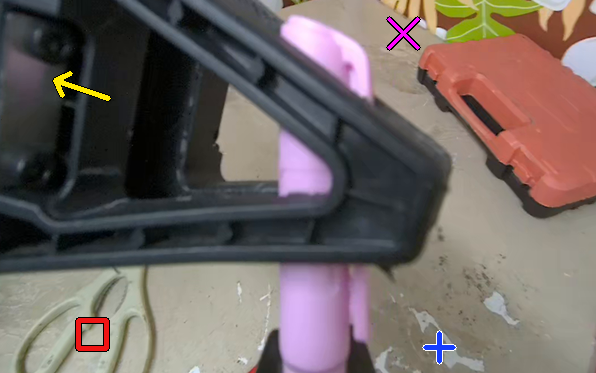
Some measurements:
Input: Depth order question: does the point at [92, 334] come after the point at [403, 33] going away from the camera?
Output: no
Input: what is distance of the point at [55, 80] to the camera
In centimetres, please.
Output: Looks like 6.8 centimetres.
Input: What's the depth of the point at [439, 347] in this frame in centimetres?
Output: Roughly 34.1 centimetres from the viewpoint.
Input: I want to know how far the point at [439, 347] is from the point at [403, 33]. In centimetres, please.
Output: Estimated: 51.3 centimetres.
